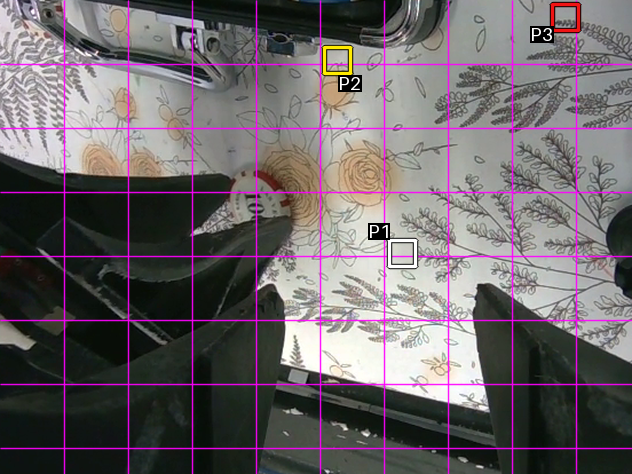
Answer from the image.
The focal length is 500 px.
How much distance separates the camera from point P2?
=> 8.0 inches.
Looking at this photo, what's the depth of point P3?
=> 5.9 inches.
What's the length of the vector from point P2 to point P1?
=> 3.4 inches.
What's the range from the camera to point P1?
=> 8.7 inches.
